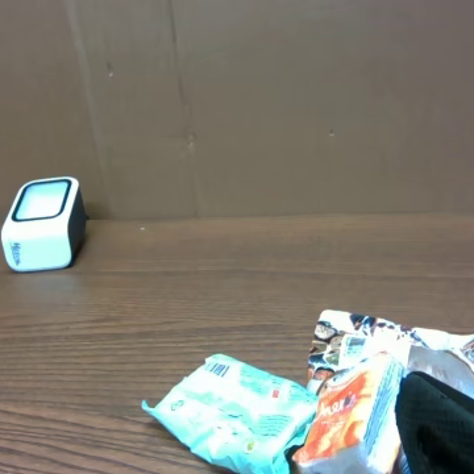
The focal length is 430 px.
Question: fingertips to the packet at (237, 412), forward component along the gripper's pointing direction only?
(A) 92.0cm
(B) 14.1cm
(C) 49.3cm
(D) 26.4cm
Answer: B

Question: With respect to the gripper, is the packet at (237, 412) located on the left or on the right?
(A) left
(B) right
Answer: B

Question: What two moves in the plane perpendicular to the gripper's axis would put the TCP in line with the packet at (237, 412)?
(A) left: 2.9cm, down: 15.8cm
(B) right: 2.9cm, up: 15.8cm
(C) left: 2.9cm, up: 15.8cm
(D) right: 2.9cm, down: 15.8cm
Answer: D

